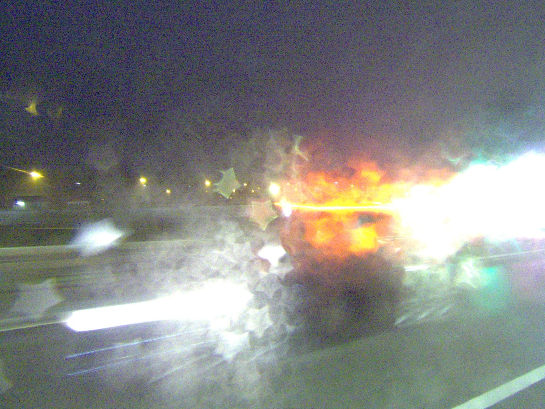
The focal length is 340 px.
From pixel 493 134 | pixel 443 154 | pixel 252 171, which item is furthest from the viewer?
pixel 252 171

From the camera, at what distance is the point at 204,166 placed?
450 inches

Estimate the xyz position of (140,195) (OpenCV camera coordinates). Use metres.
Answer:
(-4.49, -0.30, 11.85)

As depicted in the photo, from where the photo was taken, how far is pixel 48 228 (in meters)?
8.88

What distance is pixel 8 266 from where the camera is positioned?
4.66 metres

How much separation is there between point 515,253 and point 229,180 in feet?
36.2

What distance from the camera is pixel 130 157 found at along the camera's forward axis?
12402 millimetres

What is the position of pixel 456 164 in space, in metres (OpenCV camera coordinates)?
(7.97, -1.65, 14.03)

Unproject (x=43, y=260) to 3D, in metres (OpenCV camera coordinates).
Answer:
(-3.12, 0.74, 4.80)

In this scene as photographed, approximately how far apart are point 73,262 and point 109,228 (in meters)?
5.24

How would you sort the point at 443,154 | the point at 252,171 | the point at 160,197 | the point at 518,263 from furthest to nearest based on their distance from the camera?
the point at 252,171, the point at 443,154, the point at 160,197, the point at 518,263

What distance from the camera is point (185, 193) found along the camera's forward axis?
1226 cm

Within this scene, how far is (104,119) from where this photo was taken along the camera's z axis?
12296mm

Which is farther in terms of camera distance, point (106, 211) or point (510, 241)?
point (510, 241)

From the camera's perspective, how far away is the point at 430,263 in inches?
158

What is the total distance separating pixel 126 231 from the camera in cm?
1030

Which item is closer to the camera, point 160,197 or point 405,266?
point 405,266

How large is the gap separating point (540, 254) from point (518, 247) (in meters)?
1.09

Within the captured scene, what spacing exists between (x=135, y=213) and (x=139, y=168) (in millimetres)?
3891

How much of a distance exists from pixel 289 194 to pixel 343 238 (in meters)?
7.79

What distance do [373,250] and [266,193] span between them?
1218cm

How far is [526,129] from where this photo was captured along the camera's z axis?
13.1 metres
